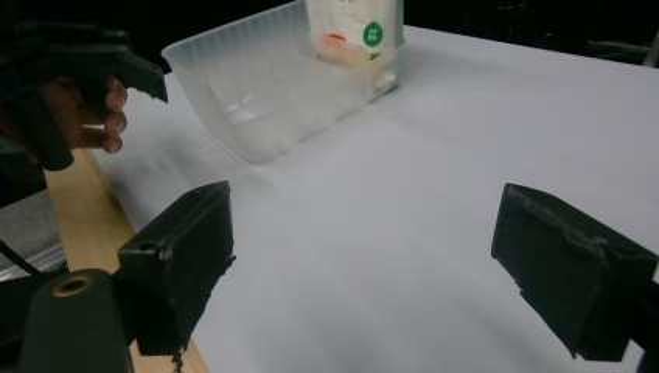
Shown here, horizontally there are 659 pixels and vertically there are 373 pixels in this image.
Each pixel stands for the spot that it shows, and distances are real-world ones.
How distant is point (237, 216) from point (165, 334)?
21.7 cm

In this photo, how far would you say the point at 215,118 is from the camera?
0.320m

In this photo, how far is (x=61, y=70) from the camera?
0.233 meters

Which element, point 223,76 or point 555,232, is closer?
point 555,232

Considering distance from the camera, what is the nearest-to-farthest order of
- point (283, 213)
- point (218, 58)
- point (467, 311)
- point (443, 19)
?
point (467, 311) → point (283, 213) → point (218, 58) → point (443, 19)

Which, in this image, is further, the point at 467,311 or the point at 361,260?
the point at 361,260

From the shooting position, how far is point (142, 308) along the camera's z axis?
0.064 metres

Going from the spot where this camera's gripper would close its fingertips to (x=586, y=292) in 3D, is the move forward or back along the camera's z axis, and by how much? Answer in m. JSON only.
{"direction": "back", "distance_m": 0.048}

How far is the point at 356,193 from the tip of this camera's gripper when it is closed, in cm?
16.6

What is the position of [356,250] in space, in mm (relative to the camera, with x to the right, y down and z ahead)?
(19, 45, 235)

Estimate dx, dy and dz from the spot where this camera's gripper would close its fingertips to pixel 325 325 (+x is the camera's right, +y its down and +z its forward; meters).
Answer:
(-0.011, 0.075, 0.085)

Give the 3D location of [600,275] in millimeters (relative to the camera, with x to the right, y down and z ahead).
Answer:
(50, 16, 61)

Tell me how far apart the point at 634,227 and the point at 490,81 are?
0.223m

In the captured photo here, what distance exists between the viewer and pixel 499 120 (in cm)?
32.7

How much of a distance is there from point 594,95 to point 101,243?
1.584 ft

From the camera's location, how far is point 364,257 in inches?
9.05

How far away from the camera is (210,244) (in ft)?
0.254

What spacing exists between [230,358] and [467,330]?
133 mm

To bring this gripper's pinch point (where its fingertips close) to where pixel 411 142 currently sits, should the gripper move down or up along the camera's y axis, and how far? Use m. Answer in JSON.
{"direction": "up", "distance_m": 0.048}

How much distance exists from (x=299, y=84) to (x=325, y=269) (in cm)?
24.0

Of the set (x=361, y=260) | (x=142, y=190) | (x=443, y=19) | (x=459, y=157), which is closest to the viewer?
(x=361, y=260)

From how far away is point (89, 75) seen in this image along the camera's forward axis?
24.3cm

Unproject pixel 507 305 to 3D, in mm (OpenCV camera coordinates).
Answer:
(102, 68, 192)

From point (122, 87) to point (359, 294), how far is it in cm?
24.2

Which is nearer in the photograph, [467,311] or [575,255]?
[575,255]

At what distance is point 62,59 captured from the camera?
230 mm

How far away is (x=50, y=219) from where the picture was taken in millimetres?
1362
